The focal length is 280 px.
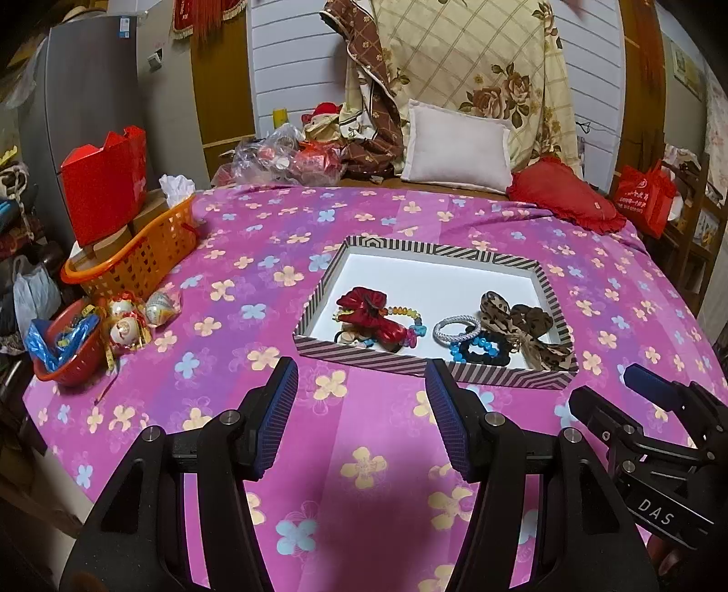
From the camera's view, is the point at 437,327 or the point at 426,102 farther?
the point at 426,102

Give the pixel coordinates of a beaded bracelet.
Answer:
(405, 314)

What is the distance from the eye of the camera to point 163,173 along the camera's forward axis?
1262 mm

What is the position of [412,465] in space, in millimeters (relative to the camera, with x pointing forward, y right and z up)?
(220, 48, -153)

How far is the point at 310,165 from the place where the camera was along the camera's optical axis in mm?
867

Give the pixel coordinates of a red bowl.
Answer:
(64, 351)

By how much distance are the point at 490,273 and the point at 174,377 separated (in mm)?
496

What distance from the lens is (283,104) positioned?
1.01m

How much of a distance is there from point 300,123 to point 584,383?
131.5 cm

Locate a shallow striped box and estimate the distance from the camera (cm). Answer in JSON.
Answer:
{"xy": [410, 362], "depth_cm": 27.8}

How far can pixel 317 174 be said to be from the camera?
0.85m

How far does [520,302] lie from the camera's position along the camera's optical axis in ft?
1.23

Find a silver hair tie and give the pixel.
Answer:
(455, 329)

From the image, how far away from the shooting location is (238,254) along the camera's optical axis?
0.51m

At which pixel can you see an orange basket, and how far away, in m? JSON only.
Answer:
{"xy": [132, 260], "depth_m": 0.357}

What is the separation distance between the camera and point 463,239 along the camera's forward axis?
0.52 metres

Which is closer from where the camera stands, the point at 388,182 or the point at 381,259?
the point at 381,259

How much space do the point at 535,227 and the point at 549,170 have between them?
15.35 inches

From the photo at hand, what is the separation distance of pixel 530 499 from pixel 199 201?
931 mm

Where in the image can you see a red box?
(105, 182)

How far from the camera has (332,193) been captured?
73.7cm

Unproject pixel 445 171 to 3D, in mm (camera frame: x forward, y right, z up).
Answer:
(864, 292, 433)

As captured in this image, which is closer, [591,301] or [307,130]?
[591,301]
